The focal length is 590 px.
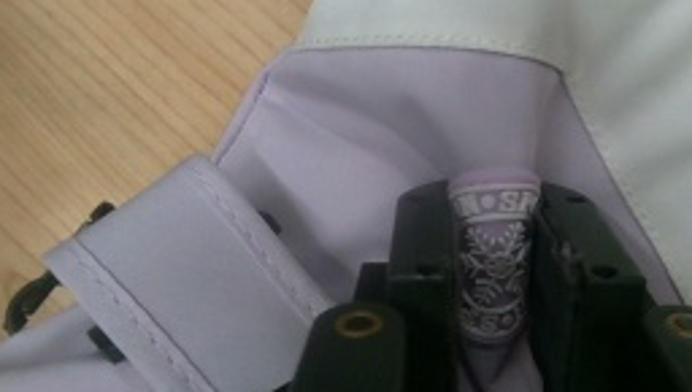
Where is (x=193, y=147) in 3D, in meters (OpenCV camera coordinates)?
(-0.042, -0.014, 0.173)

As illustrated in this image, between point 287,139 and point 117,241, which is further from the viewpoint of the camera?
point 287,139

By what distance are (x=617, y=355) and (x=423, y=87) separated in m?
0.046

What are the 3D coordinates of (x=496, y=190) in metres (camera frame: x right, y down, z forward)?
(0.024, -0.001, 0.091)

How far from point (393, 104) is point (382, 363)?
0.044m

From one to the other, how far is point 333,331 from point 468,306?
0.109 ft

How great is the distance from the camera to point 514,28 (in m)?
0.085

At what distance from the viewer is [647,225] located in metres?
0.114

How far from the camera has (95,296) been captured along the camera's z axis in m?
0.072

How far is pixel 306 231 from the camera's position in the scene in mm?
104

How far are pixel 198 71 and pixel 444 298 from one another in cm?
13.1

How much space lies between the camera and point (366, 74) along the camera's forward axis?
0.090m

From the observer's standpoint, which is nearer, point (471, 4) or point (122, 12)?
point (471, 4)

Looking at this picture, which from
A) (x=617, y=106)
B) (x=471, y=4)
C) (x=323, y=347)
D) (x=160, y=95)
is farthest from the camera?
(x=160, y=95)

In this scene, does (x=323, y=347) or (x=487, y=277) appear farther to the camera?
(x=487, y=277)

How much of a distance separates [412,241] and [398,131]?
0.074 ft

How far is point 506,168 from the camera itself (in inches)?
3.61

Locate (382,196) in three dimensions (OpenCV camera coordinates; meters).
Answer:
(0.006, 0.000, 0.100)

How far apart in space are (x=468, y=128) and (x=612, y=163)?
1.62 inches

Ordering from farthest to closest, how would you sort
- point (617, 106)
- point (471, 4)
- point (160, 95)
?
1. point (160, 95)
2. point (617, 106)
3. point (471, 4)

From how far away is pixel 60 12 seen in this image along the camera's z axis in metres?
0.196

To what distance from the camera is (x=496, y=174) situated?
91mm

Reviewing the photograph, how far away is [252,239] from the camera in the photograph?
7.7cm
